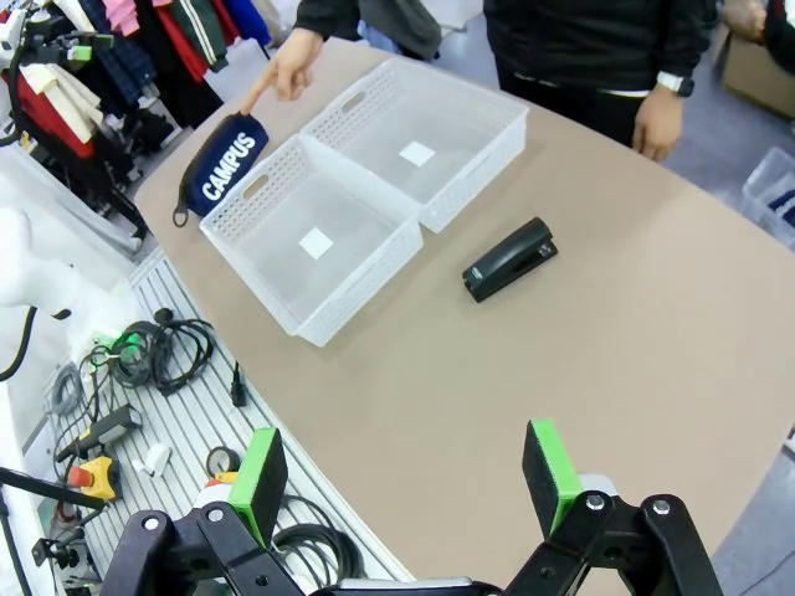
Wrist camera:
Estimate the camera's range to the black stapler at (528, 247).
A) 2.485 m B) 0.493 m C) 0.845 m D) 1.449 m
B
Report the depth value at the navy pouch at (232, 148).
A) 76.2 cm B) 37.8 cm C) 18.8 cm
A
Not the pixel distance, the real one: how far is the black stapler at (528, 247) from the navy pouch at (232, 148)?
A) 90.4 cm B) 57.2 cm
B
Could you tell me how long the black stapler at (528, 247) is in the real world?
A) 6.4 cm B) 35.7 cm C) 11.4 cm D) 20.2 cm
C
